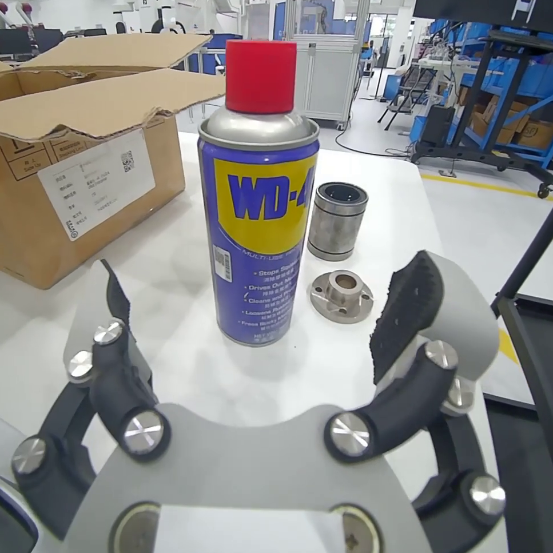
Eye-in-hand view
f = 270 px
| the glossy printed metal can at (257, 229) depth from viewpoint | 0.15 m. |
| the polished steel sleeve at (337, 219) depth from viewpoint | 0.27 m. |
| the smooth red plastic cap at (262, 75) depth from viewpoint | 0.11 m. |
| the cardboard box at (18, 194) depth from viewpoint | 0.21 m. |
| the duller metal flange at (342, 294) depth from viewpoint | 0.23 m. |
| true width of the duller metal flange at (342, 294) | 0.05 m. |
